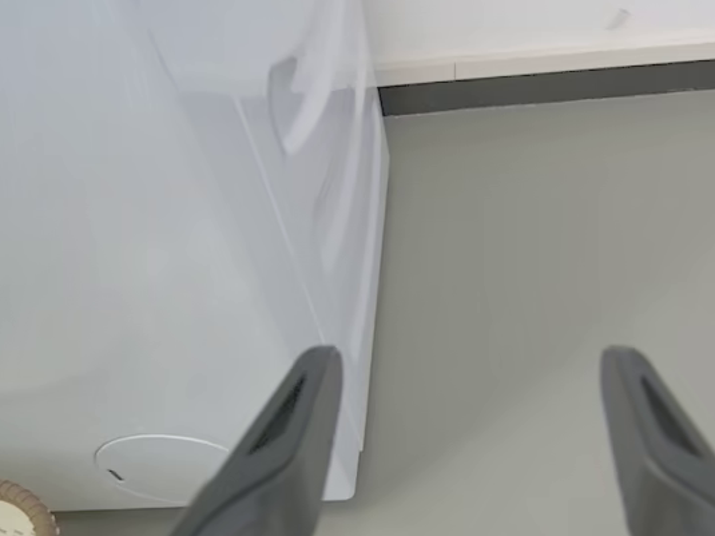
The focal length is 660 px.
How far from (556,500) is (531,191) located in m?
0.397

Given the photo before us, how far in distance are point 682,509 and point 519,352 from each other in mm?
551

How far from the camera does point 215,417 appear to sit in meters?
0.424

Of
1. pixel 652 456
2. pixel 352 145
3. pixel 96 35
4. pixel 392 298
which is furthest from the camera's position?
pixel 392 298

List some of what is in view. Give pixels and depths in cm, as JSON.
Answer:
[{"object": "dark baseboard", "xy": [638, 76], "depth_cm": 85.6}]

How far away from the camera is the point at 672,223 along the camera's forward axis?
0.691 m

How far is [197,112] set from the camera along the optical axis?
0.282 metres

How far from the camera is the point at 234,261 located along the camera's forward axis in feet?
1.064

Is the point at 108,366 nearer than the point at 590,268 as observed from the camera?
Yes

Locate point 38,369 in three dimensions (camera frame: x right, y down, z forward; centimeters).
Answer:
(-17.9, 5.8, 39.7)

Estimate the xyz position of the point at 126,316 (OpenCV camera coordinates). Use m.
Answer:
(-0.117, 0.025, 0.356)

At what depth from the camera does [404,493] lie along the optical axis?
531 mm

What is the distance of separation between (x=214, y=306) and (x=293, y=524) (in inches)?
10.52

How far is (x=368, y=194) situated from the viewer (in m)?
0.696

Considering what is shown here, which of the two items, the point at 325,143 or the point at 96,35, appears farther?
the point at 325,143

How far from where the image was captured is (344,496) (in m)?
0.501

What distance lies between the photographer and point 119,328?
36.5 centimetres

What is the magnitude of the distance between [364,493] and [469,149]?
492 mm
